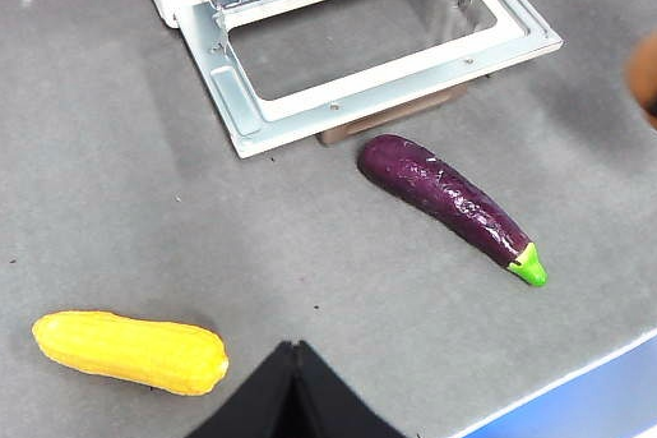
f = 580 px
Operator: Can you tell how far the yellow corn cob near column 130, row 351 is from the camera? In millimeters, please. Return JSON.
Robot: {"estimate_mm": 374}
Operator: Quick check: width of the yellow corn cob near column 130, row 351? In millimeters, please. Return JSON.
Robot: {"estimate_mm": 41}
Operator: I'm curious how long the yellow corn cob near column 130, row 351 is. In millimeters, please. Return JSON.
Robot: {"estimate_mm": 133}
